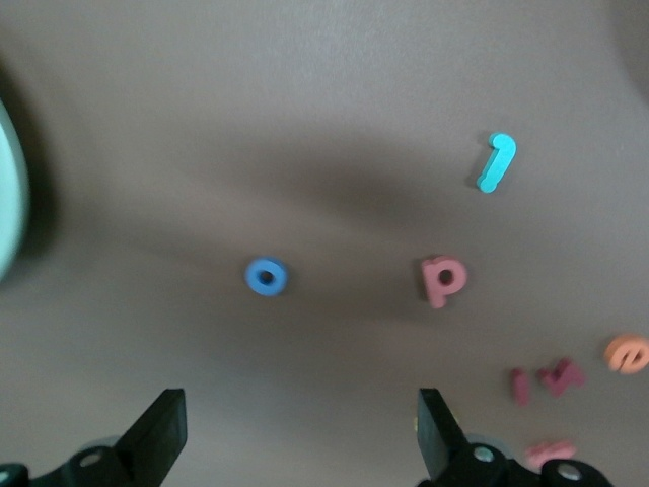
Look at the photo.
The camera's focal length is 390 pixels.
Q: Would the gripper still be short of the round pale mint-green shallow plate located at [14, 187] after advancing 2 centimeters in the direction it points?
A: yes
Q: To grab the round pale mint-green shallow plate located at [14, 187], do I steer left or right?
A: left
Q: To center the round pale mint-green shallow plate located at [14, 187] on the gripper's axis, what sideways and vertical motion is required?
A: left by 16.1 centimeters, up by 9.1 centimeters
